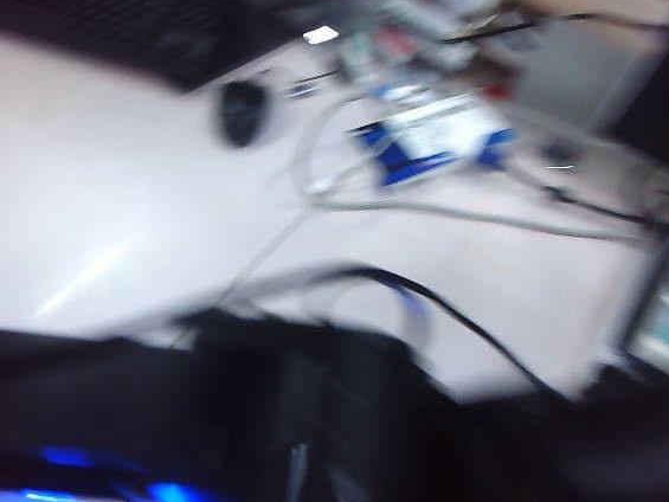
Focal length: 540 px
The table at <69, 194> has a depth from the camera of 574 mm.
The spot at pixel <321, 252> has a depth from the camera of 566 mm.
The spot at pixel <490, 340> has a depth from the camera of 526 mm.
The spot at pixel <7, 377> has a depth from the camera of 136 mm.
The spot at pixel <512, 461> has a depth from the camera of 146 mm.
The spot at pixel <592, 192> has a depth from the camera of 657 mm.
